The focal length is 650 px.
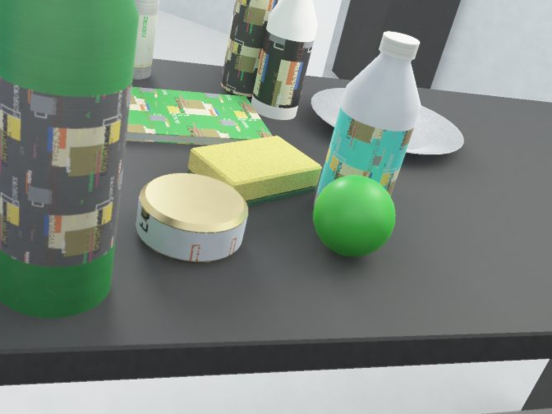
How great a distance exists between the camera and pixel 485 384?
1.654m

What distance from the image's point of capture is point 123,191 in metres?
0.556

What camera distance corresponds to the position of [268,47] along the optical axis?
2.427 ft

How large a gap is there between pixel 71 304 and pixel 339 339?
0.181 m

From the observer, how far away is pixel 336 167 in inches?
22.18

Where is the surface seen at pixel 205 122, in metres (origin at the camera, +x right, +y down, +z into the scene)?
(-0.075, -0.090, 0.695)

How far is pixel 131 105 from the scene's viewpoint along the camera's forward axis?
693 mm

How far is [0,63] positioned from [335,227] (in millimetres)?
273

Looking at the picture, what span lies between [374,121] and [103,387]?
1.062 meters

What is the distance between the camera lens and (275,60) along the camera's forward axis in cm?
73.9

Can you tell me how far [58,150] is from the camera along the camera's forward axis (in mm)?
348

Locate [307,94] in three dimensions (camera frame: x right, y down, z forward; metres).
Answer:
(0.042, -0.150, 0.870)

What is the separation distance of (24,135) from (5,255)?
0.086m

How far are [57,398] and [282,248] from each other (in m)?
0.983

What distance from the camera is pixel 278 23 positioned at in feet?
2.365

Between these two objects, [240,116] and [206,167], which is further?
[240,116]

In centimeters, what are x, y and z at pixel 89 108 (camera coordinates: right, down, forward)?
(-9.9, -5.2, 34.3)

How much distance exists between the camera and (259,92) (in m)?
0.765
